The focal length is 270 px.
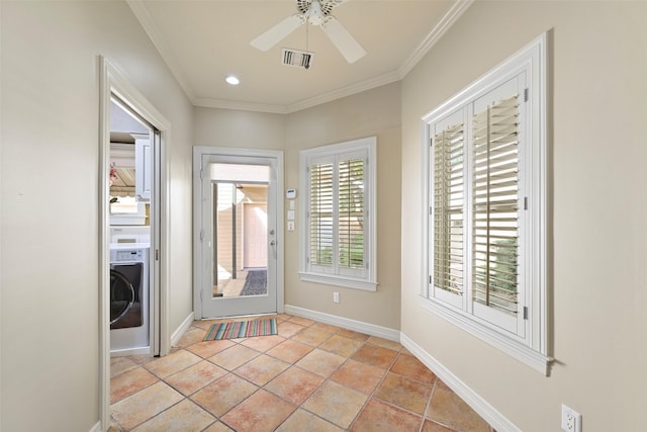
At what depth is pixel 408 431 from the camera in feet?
5.28

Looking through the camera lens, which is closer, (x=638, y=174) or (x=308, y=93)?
(x=638, y=174)

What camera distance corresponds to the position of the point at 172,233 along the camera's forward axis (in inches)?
104

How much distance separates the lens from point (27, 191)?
1.07 meters

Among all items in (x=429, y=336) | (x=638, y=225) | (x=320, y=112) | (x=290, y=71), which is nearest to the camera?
(x=638, y=225)

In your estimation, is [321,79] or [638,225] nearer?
[638,225]

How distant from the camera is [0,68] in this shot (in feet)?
3.11

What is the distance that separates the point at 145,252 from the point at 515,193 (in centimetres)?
286

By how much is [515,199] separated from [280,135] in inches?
109

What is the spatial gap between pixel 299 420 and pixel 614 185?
2.01m

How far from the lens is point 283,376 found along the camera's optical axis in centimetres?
216

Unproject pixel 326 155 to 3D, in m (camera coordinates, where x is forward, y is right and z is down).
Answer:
(3.23, 0.03, -0.72)

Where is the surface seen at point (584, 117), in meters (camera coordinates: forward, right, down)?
(1.18, 1.14, -0.43)

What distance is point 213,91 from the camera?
10.3 ft

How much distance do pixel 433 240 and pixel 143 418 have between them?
2.37m

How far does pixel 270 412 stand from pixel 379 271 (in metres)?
1.62

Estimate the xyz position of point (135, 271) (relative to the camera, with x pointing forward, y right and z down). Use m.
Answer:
(2.43, -1.68, 0.50)

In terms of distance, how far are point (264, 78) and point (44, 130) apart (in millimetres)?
2096

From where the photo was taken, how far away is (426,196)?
91.5 inches

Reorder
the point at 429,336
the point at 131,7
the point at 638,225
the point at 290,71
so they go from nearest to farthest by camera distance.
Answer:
1. the point at 638,225
2. the point at 131,7
3. the point at 429,336
4. the point at 290,71

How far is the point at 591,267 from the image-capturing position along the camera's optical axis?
116cm

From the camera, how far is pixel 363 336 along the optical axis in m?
2.92

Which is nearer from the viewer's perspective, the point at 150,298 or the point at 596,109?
the point at 596,109
